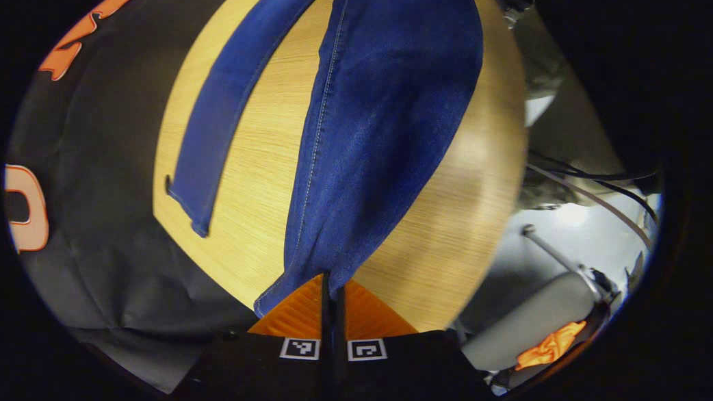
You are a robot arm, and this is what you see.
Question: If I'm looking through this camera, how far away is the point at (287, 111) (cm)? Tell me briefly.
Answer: 21.2 cm, roughly.

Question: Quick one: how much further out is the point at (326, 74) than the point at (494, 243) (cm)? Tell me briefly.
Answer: Looks like 2.6 cm.

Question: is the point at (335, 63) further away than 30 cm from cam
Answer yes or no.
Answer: No.

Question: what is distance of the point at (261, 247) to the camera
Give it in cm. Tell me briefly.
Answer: Close to 24.5 cm.

